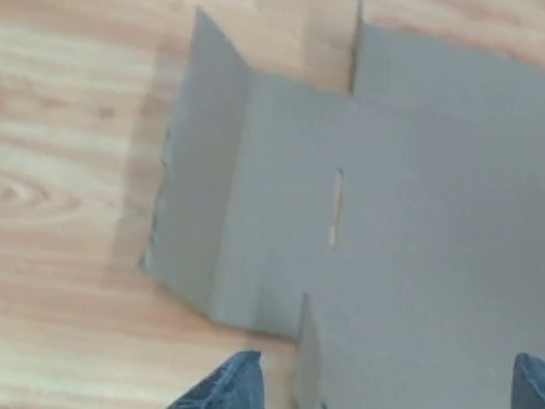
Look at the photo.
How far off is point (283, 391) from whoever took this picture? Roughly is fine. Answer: about 42cm
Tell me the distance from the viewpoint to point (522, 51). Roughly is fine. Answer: about 59cm
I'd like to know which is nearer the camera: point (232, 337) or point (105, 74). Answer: point (232, 337)
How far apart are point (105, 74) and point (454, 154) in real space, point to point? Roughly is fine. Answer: about 23cm
